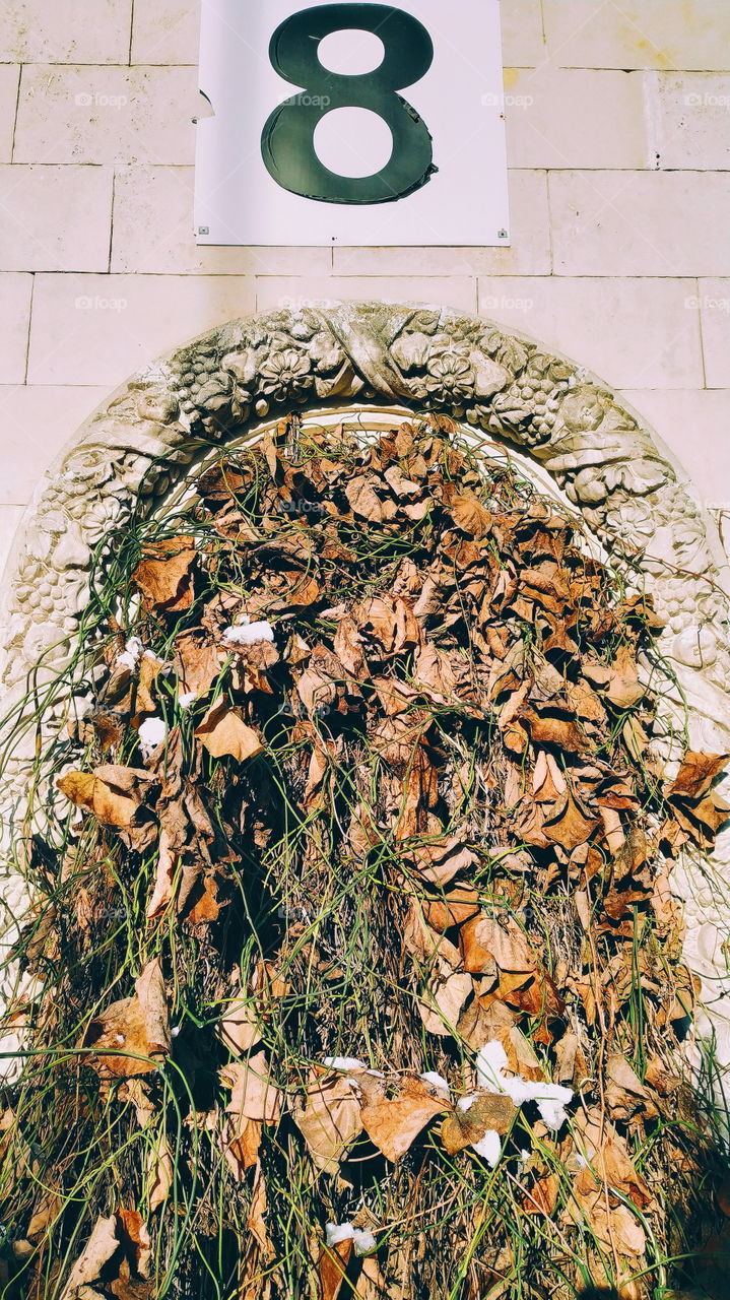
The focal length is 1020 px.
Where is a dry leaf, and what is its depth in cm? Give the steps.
Location: (133, 1029)
Endpoints: (108, 1073), (158, 959)
Size in the image = √((158 - 108)² + (1073 - 959)²) = 124 px
True size ≈ 14.8 cm
Depth = focal length × true size / size in the image = 1020 × 14.8 / 124 = 121.7 cm
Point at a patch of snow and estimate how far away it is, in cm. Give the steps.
Location: (522, 1087)
Endpoints: (477, 1056), (567, 1115)
Size in the image = √((567 - 477)² + (1115 - 1056)²) = 108 px
True size ≈ 13.4 cm
Depth = focal length × true size / size in the image = 1020 × 13.4 / 108 = 126.6 cm
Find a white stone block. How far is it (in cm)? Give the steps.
Location: (122, 323)
Endpoints: (31, 343), (252, 288)
Size in the image = √((252 - 31)² + (343 - 288)²) = 228 px
True size ≈ 39.3 cm
Depth = focal length × true size / size in the image = 1020 × 39.3 / 228 = 175.8 cm
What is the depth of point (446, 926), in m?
1.303
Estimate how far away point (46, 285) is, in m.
1.771
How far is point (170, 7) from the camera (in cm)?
182.9
